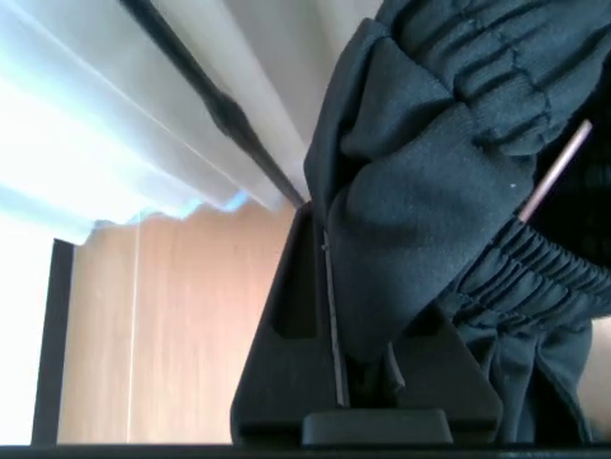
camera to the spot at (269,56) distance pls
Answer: Around 2.3 ft.
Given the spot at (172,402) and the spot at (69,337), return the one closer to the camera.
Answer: The spot at (172,402).
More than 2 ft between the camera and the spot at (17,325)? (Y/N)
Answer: Y.
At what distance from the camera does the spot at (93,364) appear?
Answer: Around 4.7 ft.
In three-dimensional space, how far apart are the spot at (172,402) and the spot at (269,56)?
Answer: Around 3.6 ft.
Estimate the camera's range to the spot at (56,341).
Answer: Around 4.9 ft.
